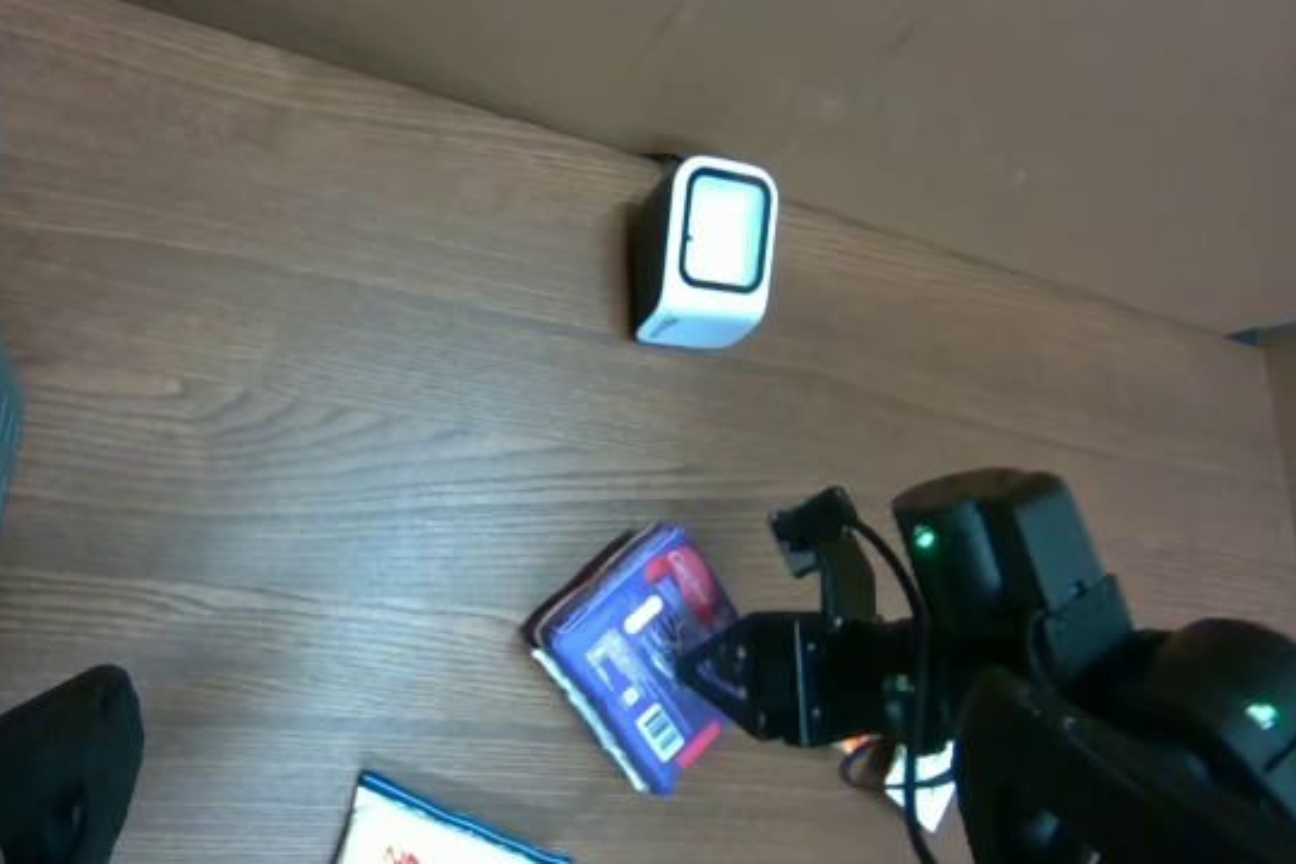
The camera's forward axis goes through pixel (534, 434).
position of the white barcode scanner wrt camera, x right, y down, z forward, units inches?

(4.7, -5.7, 21.8)

